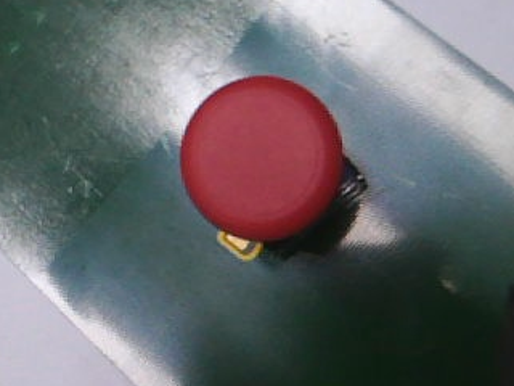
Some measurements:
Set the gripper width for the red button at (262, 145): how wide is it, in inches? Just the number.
1.4
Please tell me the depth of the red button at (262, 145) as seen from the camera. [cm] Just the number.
16.5
